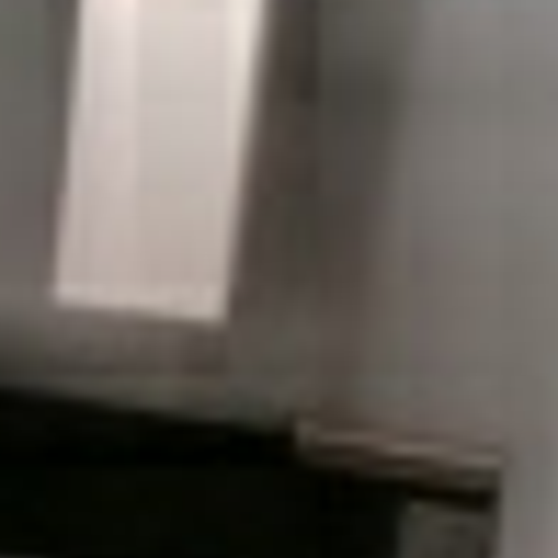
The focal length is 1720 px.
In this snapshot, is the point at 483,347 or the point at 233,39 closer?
the point at 233,39

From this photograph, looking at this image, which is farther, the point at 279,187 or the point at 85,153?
the point at 279,187

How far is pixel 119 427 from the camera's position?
225mm

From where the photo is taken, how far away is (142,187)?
0.19 meters

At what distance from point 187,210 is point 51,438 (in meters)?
0.05

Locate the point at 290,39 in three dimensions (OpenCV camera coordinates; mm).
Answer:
(2, -36, 263)

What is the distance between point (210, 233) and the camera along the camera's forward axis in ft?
0.63

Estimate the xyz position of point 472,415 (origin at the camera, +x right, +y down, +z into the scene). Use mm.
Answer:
(30, 21, 268)

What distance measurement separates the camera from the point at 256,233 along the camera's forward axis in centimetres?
26.7

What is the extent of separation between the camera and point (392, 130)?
264 millimetres

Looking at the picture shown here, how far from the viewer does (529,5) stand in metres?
0.26

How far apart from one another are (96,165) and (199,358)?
83 mm

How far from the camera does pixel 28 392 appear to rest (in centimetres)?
22.7

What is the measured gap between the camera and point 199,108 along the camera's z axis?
189 millimetres

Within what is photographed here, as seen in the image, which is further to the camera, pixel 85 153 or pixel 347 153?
pixel 347 153

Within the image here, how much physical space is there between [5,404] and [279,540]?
0.04m

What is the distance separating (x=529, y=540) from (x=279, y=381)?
0.153ft

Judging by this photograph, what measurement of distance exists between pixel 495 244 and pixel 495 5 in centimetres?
3.6

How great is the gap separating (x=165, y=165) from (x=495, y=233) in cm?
8.7

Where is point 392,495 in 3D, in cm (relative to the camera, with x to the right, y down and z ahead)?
(1.5, 2.8, 22.0)

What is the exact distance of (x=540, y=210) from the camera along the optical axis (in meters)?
0.26
